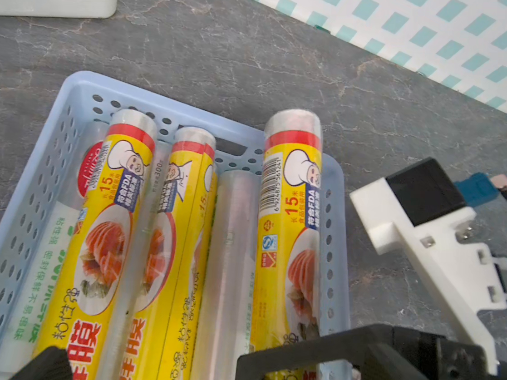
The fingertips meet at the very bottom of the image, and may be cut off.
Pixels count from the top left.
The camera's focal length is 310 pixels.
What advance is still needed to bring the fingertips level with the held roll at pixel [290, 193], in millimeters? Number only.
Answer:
114
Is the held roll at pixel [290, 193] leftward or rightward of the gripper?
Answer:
right
